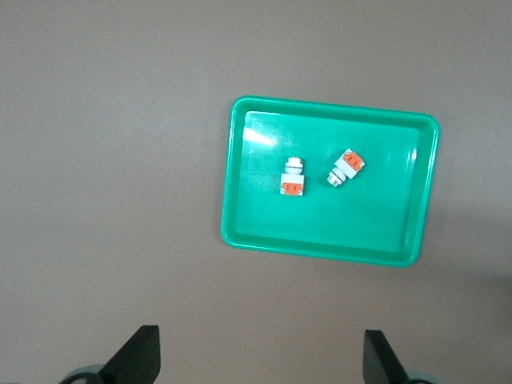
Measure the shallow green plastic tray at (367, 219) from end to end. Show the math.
Physical span ≈ 33.6 cm
Endpoints: (225, 170), (428, 192)
Span in the image = √((428 - 225)² + (192 - 170)²) = 204 px
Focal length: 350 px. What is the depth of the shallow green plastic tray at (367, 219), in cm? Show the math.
Depth = focal length · physical span / span in the image = 350 · 33.6 / 204 = 57.6 cm
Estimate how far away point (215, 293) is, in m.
0.635
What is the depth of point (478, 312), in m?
0.618
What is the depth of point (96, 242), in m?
0.630
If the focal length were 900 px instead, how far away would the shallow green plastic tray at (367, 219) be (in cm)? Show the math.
Depth = focal length · physical span / span in the image = 900 · 33.6 / 204 = 148.2 cm
